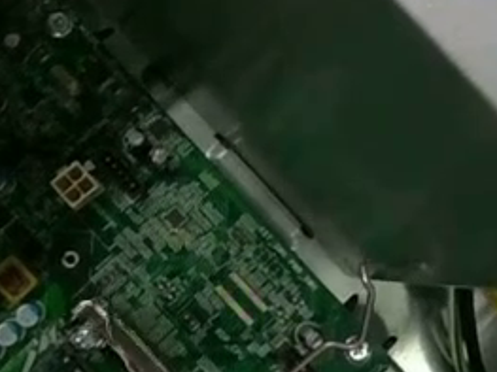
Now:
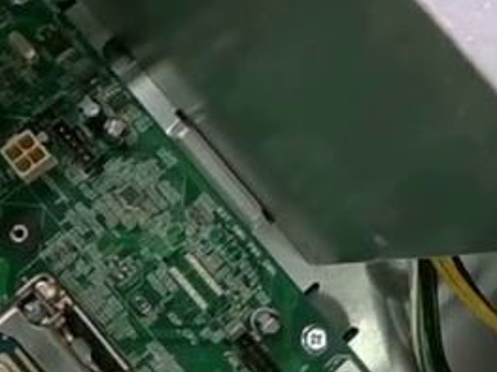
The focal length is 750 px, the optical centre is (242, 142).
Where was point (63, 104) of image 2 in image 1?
[106, 133]
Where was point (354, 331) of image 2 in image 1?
[393, 340]
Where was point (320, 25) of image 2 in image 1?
[376, 90]
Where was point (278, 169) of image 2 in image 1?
[321, 195]
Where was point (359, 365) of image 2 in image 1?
out of view
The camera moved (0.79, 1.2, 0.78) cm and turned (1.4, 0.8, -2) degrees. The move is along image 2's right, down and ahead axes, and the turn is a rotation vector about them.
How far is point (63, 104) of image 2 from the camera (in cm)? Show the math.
Match in image 1: (106, 133)
Lens distortion: small
With the camera's turn undone = (106, 133) rotated by (-1.4, -0.8, 2) degrees = (95, 146)
Parallax in y = 146 - 104 = 42 px
Pixels from centre = 146 - 142 = 4 px
Depth = (focal length * move down - pixels from centre * move ahead) / parallax = (750 * 1.2 - 4 * 0.78) / 42 = (900 - 3.12) / 42 = 896.88 / 42 = 21.4 cm
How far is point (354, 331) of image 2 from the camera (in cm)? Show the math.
Match in image 1: (393, 340)
Lens distortion: small
With the camera's turn undone = (393, 340) rotated by (-1.4, -0.8, 2) degrees = (376, 364)
Parallax in y = 364 - 331 = 33 px
Pixels from centre = 364 - 142 = 222 px
Depth = (focal length * move down - pixels from centre * move ahead) / parallax = (750 * 1.2 - 222 * 0.78) / 33 = (900 - 173.16) / 33 = 726.84 / 33 = 22.0 cm
